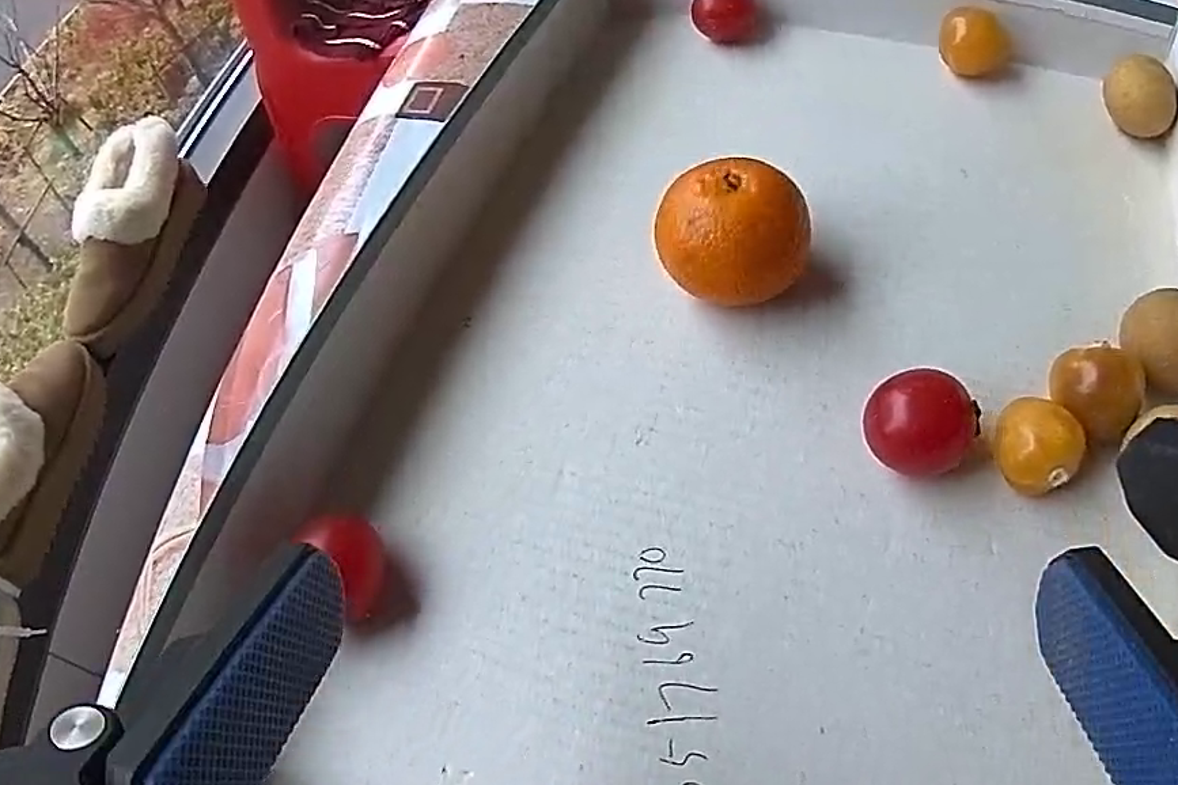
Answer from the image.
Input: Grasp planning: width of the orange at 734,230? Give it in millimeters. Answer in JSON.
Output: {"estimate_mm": 37}
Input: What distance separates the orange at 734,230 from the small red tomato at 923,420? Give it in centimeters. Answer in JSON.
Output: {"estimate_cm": 6}
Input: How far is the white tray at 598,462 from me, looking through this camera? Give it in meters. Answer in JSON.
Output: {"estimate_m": 0.19}
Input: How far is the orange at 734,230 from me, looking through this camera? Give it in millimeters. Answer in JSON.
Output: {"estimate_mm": 190}
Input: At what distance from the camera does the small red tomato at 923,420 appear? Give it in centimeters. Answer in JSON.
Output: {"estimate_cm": 17}
